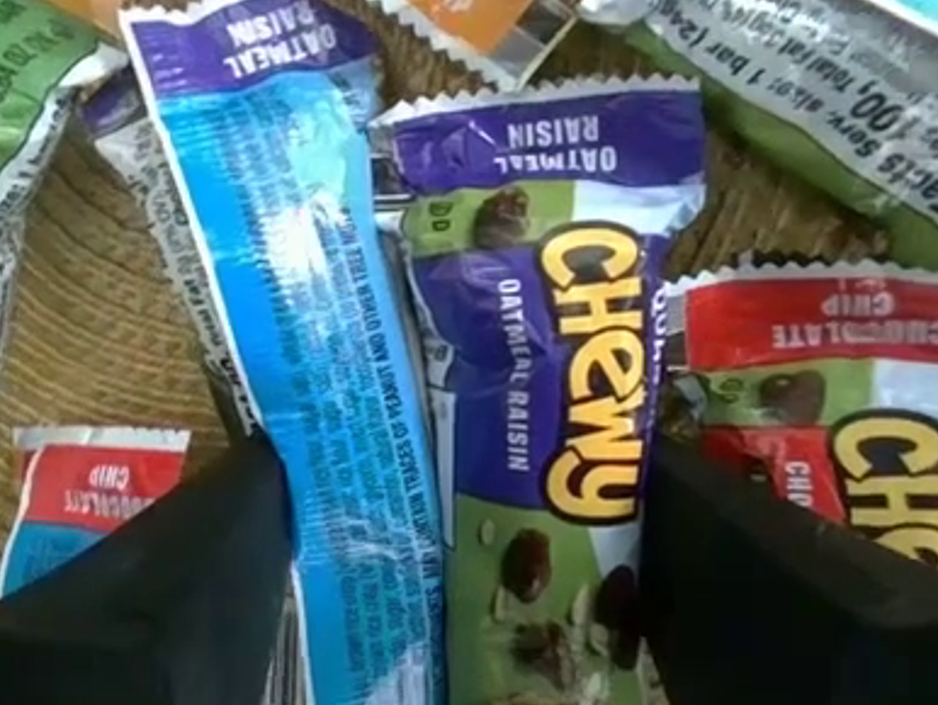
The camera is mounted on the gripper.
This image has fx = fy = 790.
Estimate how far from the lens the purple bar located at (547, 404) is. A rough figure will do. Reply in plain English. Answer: 9 centimetres.
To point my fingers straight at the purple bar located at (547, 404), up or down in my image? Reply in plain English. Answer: It has to go up to point at the purple bar located at (547, 404).
